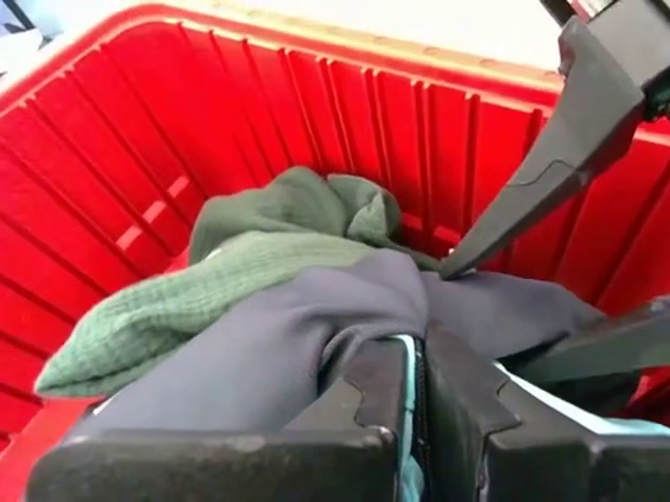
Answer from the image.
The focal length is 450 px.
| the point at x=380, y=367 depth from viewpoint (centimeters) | 7.5 |
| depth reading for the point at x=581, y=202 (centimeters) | 23.4 |
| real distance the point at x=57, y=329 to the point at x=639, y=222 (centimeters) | 40.7 |
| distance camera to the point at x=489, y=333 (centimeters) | 15.2 |
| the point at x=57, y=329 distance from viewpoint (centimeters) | 36.6 |
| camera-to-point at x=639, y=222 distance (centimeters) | 22.0 |
